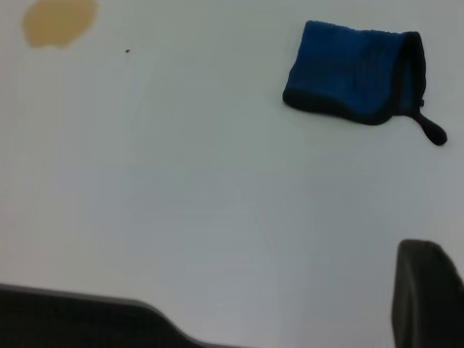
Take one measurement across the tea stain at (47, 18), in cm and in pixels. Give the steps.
Actual size ≈ 7.2 cm
Edge pixels: (23, 18), (92, 20)
Size in the image = √((92 − 23)² + (20 − 18)²) = 69 px
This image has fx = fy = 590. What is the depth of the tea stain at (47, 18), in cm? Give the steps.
Distance from the camera = focal length × actual size / size in the image = 590 × 7.2 / 69 = 61.6 cm
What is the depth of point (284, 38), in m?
0.609
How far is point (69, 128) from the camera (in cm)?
55.0
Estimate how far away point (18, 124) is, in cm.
55.3
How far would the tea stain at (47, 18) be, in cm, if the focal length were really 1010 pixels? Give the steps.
Distance from the camera = focal length × actual size / size in the image = 1010 × 7.2 / 69 = 105.4 cm
